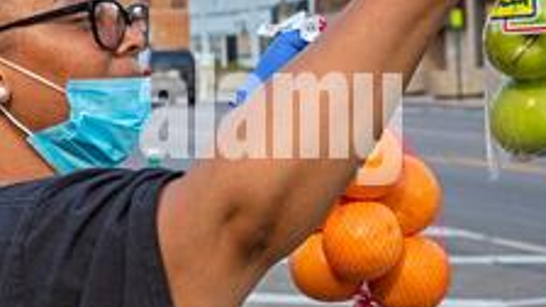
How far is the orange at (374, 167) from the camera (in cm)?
249.2
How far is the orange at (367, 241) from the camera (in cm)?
243.9
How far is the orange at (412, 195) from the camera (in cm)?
256.1
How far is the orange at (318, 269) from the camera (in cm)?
250.2
